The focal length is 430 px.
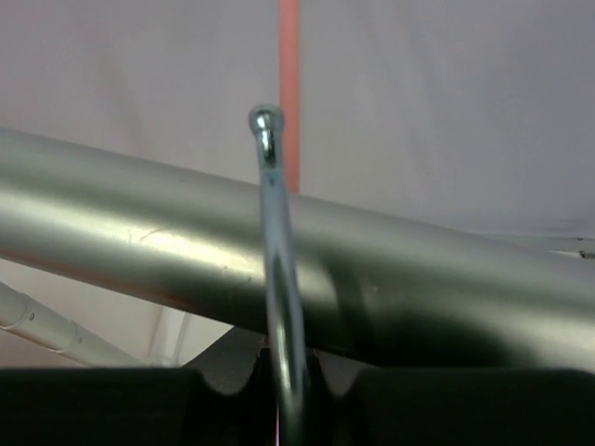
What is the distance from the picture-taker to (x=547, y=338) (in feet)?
0.290

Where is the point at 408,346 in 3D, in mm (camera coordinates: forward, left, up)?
(93, -24, -27)

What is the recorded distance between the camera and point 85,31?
337 mm

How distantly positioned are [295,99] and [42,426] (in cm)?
38.2

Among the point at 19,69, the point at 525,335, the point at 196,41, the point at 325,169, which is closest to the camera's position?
the point at 525,335

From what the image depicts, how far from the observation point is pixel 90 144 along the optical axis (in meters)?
0.466

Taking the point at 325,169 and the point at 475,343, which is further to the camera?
the point at 325,169

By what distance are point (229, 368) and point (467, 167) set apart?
44.9 cm

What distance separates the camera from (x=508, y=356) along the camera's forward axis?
8.9cm

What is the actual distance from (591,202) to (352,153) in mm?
305

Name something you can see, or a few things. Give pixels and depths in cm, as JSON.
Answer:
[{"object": "rail", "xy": [101, 213], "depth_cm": 9.9}]

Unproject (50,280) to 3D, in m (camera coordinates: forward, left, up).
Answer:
(0.574, 0.335, -0.077)

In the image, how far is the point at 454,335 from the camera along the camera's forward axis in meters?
0.091

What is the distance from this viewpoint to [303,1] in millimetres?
310

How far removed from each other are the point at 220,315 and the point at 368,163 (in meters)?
0.393

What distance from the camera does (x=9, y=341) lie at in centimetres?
53.4

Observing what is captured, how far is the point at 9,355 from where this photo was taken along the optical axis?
1.728 ft

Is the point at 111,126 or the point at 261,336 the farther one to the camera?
the point at 111,126
